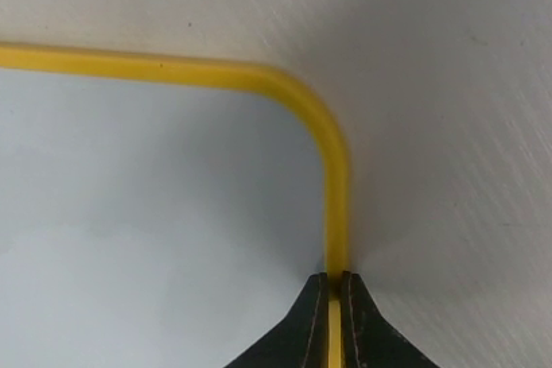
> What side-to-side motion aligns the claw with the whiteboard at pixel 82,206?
7.9 cm to the left.
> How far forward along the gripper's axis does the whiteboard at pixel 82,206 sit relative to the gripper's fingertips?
3.0 cm.
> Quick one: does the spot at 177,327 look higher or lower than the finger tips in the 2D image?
Lower.
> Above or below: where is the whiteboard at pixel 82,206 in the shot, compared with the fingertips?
Above.
